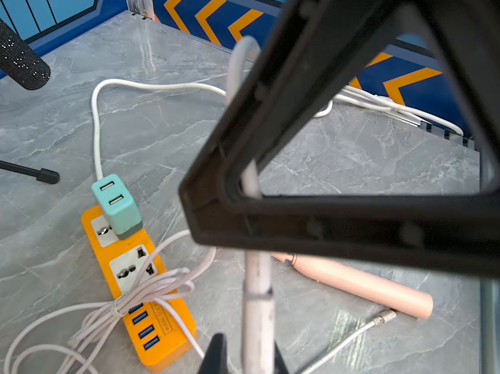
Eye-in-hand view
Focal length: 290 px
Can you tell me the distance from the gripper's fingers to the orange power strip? 0.176 meters.
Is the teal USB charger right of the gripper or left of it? Left.
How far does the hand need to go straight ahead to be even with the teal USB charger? 0.163 meters.
